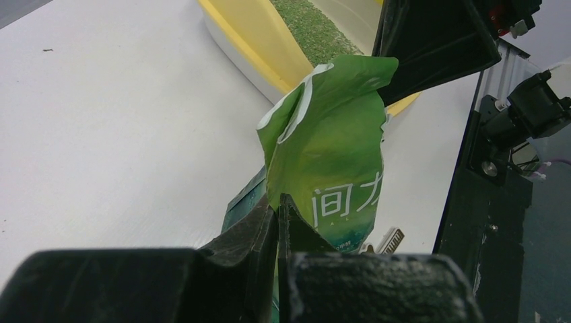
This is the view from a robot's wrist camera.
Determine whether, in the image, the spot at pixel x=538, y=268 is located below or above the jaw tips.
Below

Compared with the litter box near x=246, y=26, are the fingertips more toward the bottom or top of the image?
Bottom

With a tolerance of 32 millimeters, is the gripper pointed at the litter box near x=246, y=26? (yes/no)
No

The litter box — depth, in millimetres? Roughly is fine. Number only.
379

